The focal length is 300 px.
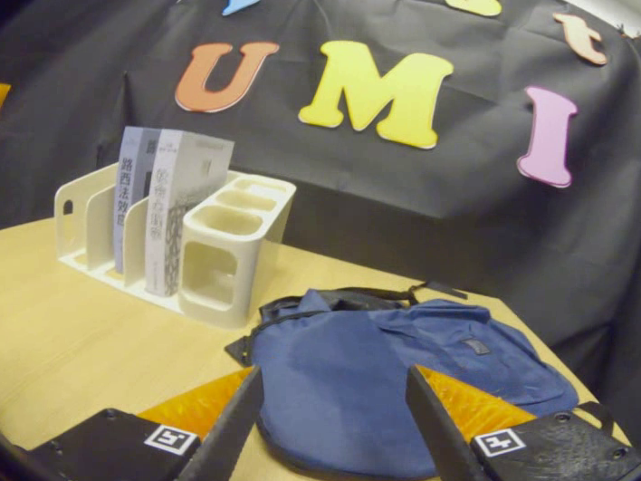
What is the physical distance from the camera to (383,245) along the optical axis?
0.726 m

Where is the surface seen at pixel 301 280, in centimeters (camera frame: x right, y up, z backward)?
(-3.7, -8.6, -57.0)

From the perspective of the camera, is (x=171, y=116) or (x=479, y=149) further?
(x=171, y=116)

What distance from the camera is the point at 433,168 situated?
0.655m

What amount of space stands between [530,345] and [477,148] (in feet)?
1.701

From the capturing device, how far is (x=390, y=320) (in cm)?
37.8

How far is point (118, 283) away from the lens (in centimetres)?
38.7

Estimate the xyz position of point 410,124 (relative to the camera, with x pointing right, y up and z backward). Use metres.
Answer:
(0.215, 0.327, -0.657)

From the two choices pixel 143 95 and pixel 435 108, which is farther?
pixel 143 95

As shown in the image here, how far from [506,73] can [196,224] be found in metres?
0.849

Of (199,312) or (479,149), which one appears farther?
(479,149)

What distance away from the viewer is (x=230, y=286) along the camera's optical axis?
1.171 ft

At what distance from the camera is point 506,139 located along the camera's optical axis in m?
0.588

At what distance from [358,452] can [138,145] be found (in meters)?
0.476

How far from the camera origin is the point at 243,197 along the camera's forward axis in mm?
478

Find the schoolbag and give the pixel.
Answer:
(383, 372)

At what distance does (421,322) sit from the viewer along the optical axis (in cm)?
38.6

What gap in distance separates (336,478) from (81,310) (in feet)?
1.285
